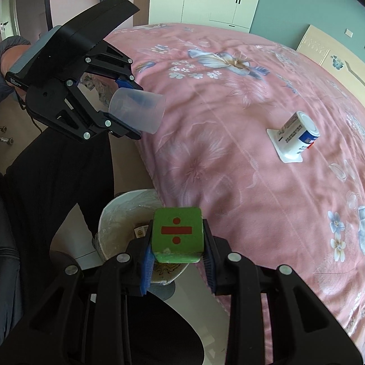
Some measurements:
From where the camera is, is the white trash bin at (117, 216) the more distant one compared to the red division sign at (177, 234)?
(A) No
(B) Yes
(B) Yes
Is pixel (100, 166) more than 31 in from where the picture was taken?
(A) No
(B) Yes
(A) No
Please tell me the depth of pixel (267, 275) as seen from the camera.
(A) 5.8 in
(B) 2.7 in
(B) 2.7 in
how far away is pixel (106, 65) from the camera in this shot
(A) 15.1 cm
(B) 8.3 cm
(A) 15.1 cm
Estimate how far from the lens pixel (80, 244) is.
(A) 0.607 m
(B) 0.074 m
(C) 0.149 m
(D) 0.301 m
(A) 0.607 m
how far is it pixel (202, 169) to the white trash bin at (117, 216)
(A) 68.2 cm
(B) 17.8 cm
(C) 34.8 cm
(C) 34.8 cm
